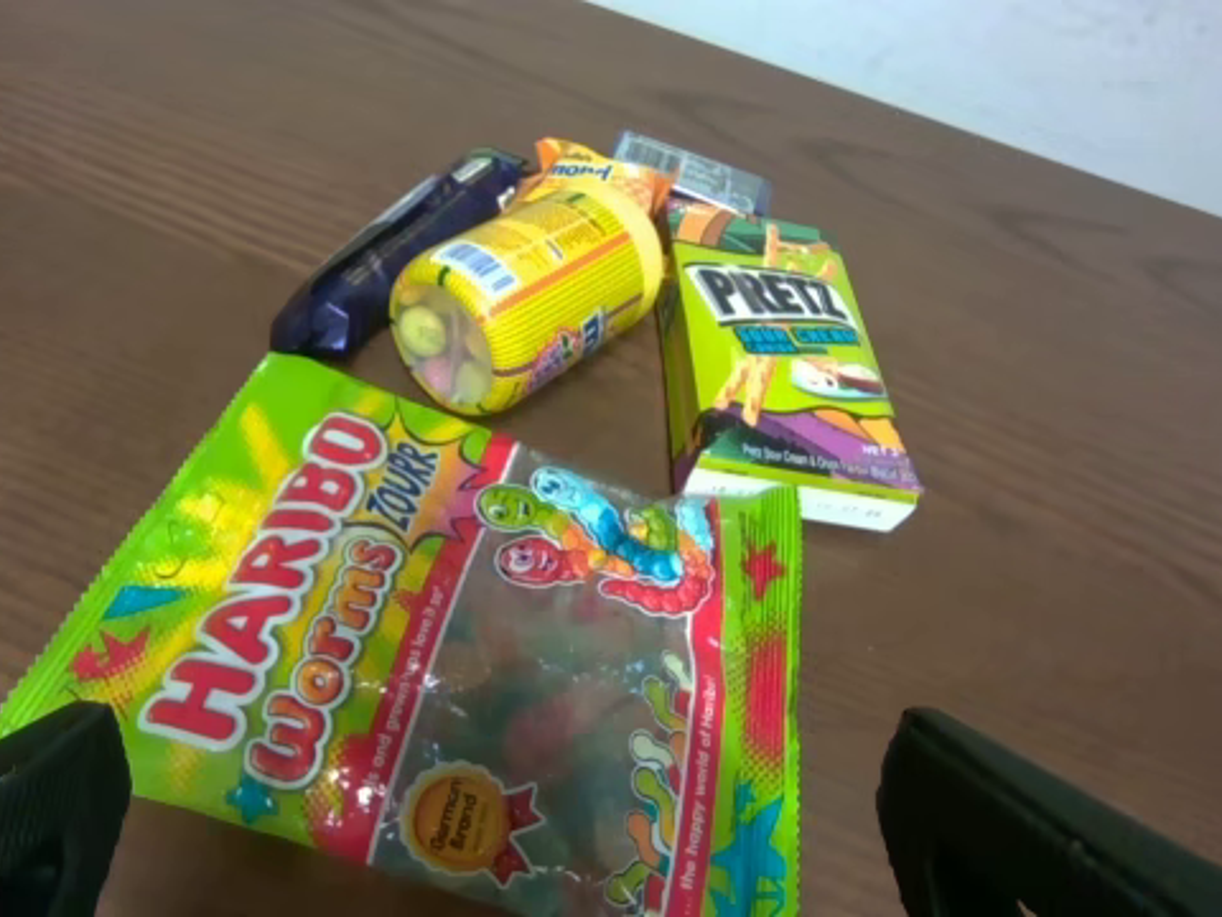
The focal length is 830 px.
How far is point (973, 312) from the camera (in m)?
0.398
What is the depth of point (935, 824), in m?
0.084
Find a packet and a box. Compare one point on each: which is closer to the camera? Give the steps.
Packet: pixel (436, 653), depth ≈ 20.8 cm
Box: pixel (777, 385), depth ≈ 28.5 cm
Depths: 20.8 < 28.5
Closer to the camera: packet
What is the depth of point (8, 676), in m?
0.204
